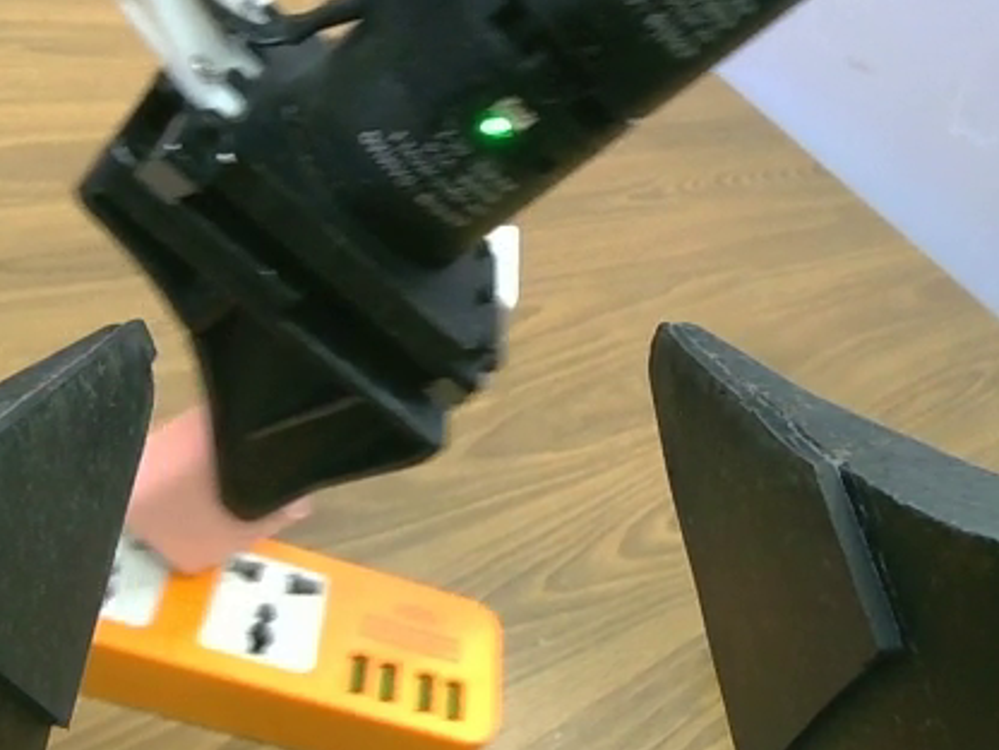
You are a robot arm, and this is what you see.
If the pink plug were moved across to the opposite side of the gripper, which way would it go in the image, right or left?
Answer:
right
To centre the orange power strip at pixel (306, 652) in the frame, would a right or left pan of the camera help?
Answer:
left
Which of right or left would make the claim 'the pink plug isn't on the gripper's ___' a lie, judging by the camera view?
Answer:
left
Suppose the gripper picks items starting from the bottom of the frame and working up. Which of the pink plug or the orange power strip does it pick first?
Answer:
the orange power strip
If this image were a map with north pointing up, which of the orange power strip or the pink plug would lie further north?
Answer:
the pink plug
